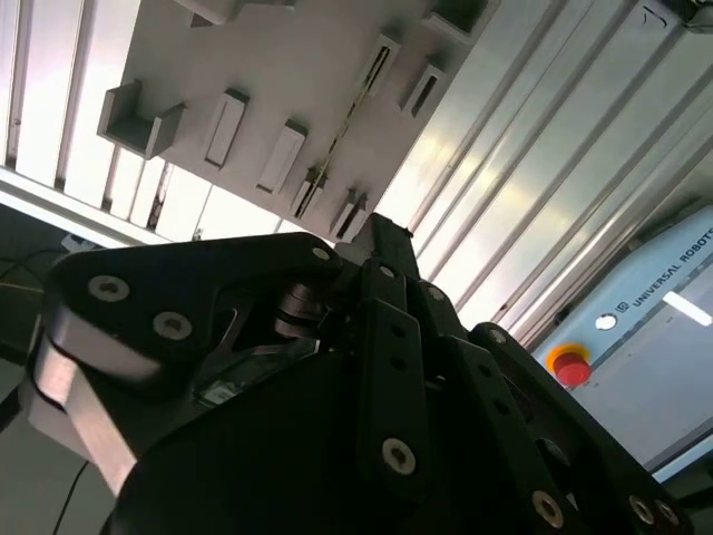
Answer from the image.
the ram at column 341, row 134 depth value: 32.3 cm.
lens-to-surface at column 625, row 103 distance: 31.2 cm.
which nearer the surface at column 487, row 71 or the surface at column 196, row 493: The surface at column 196, row 493.
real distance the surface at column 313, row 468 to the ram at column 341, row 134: 28.6 cm.
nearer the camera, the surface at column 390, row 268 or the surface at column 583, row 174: The surface at column 390, row 268.
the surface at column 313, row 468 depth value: 6.6 cm.
